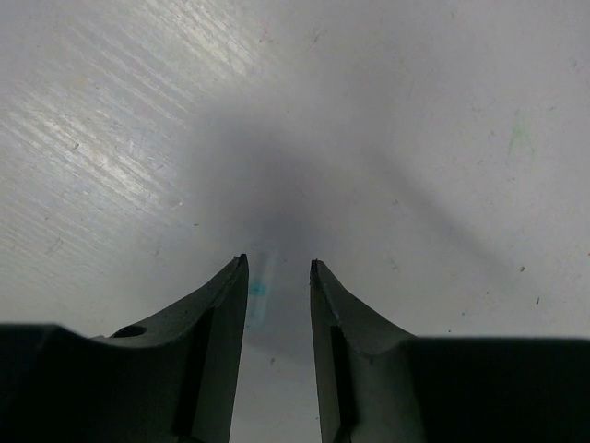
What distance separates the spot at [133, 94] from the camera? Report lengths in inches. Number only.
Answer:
5.3
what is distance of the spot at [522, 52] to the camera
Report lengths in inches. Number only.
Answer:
6.2
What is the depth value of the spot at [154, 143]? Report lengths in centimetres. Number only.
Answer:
14.1
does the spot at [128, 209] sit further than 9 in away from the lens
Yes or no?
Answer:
No.
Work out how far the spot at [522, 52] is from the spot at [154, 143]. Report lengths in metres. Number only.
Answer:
0.163
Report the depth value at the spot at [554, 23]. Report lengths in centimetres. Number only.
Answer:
15.7
